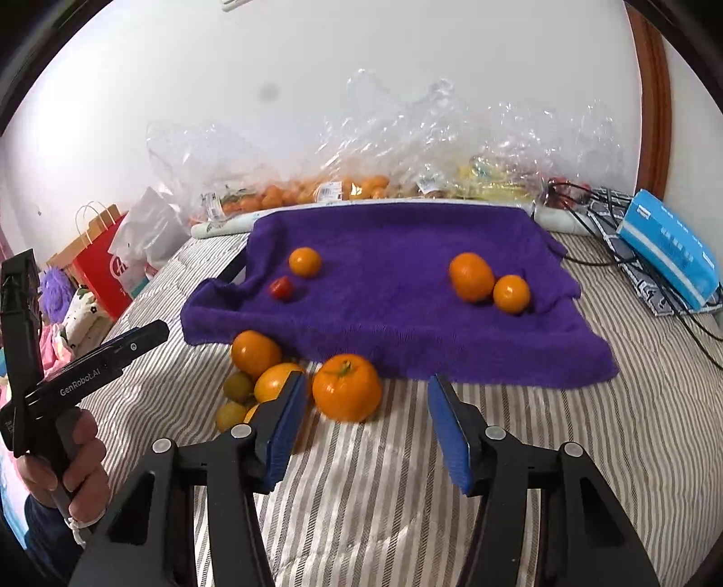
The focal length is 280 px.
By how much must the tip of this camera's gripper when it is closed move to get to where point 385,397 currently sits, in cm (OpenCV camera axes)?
(1.2, 2.5, 5.5)

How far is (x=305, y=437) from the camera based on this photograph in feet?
0.555

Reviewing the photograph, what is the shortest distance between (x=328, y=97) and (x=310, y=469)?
517 mm

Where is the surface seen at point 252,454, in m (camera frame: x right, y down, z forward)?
(-0.034, 0.044, 0.069)

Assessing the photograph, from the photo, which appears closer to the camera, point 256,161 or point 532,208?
point 532,208

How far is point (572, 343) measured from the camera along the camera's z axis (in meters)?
0.144

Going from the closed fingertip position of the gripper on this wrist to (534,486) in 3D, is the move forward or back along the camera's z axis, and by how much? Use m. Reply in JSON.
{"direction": "back", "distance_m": 0.070}

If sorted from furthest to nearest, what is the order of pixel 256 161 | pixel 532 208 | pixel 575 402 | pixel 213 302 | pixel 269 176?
pixel 269 176 > pixel 256 161 > pixel 532 208 > pixel 213 302 > pixel 575 402

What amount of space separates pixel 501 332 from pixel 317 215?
0.281 meters

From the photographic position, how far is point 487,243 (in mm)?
288

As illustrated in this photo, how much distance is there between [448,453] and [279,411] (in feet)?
0.192

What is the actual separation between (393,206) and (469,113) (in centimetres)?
20.4

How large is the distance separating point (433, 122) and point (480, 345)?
364 mm

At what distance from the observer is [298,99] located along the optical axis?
39.1cm

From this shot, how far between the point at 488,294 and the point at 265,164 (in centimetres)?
44.7

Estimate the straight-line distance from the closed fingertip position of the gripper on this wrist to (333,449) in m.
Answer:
0.066

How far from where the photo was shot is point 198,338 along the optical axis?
24.6 centimetres

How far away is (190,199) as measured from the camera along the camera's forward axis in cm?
40.9

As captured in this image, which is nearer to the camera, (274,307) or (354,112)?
(274,307)

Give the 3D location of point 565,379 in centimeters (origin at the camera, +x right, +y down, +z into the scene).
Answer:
(14.0, 5.1, 15.5)

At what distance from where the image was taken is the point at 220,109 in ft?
1.345

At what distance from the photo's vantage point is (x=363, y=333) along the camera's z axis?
18.2 centimetres

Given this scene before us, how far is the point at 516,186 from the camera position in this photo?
0.296 meters

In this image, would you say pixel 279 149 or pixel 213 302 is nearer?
pixel 213 302

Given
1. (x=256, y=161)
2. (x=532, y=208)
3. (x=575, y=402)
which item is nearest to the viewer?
(x=575, y=402)

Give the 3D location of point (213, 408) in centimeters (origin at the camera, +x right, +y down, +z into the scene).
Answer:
(-12.6, 8.3, 19.2)

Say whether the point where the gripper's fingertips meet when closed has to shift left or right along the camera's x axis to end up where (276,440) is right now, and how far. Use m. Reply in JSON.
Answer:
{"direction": "left", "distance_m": 0.028}
